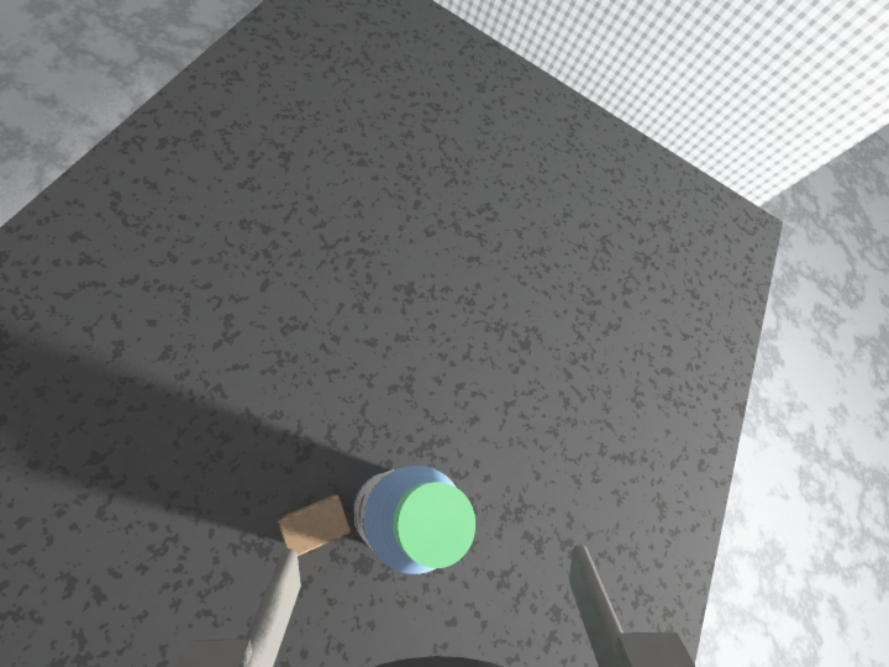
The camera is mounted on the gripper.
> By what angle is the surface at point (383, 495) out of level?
~69 deg.
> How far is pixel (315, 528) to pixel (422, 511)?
~0.084 m.
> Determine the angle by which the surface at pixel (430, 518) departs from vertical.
~90 deg.
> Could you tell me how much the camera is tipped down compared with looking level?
~66 deg.
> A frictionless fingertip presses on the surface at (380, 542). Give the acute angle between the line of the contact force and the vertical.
~69 deg.
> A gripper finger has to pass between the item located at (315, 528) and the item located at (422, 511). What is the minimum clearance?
~0.005 m.
